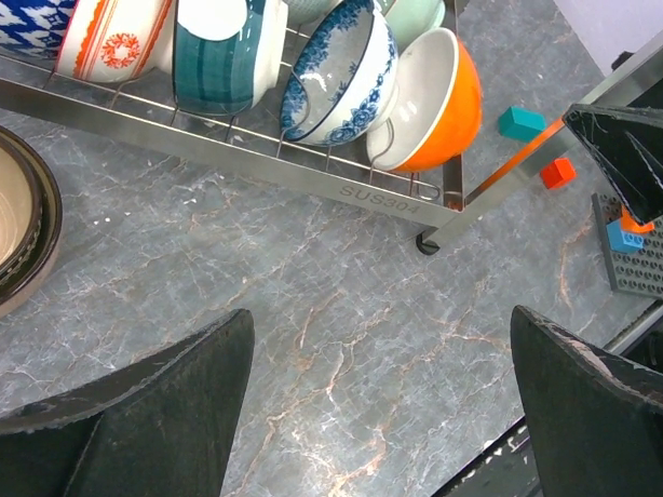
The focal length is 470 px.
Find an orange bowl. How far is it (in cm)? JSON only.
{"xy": [428, 132], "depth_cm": 32.9}
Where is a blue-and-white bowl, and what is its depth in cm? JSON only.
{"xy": [21, 24], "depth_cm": 25.7}
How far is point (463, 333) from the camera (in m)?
0.424
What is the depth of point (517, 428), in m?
0.413
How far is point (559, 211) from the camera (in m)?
0.544
